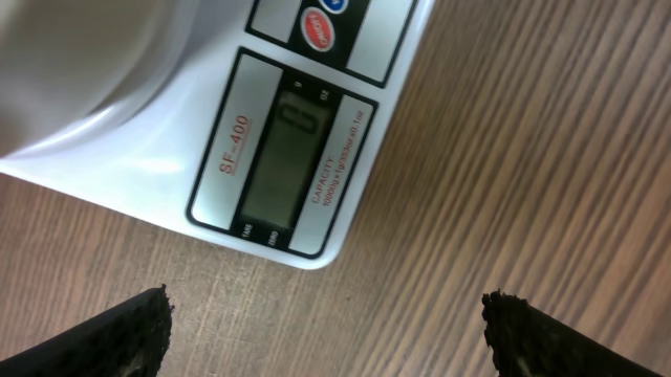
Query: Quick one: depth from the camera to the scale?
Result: 12.8 centimeters
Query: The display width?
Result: 2.0 centimeters
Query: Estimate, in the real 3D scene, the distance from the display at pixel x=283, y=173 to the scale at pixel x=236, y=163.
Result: 1.8 centimeters
